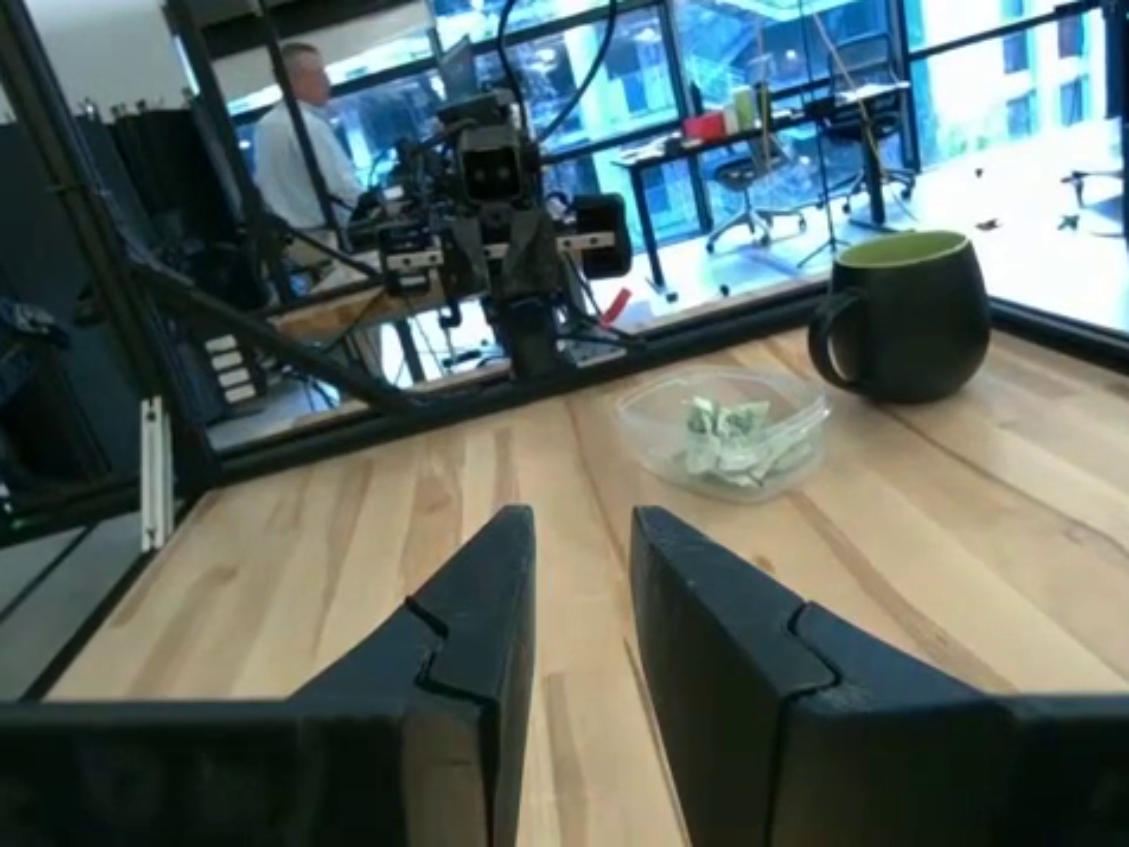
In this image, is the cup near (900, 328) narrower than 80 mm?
no

